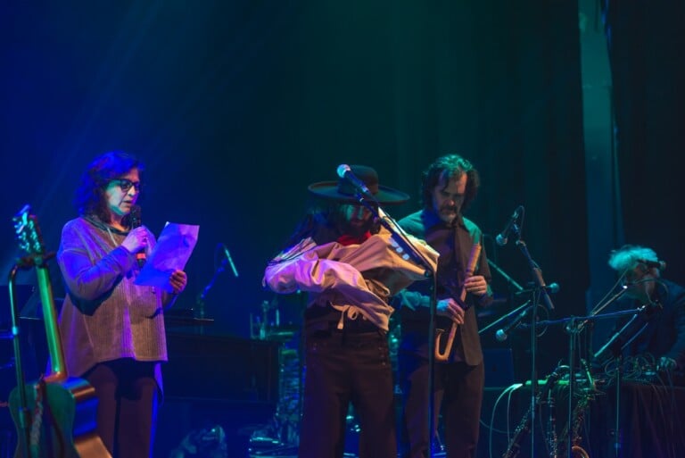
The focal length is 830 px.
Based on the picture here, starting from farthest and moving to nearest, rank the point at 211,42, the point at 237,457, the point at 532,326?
the point at 211,42 → the point at 237,457 → the point at 532,326

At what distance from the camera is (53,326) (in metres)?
3.08

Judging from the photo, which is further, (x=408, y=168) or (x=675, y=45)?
(x=408, y=168)

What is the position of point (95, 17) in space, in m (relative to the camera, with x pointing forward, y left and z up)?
(7.23, 2.15, 1.84)

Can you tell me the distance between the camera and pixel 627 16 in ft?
23.9

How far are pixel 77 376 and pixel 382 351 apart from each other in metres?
1.30

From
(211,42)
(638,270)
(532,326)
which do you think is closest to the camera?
(532,326)

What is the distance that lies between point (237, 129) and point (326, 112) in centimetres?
110

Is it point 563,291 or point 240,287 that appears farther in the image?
point 240,287

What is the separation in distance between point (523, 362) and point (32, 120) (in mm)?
4549

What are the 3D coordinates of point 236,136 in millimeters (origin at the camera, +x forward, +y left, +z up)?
(9219, 1176, 1032)

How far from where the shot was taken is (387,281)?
372 cm

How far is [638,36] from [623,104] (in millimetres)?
608

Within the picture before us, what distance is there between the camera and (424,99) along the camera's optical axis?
902 cm

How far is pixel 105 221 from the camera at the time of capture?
148 inches

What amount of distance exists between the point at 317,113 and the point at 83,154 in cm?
324

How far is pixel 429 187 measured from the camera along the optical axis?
444 centimetres

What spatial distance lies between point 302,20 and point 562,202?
3.72 meters

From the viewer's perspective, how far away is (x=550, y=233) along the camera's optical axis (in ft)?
24.3

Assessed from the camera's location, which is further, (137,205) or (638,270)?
(638,270)

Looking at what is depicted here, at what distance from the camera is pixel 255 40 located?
8.95m

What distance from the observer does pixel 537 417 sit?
6012mm

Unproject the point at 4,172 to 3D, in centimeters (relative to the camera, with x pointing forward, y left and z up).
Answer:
(648, 264, 44)
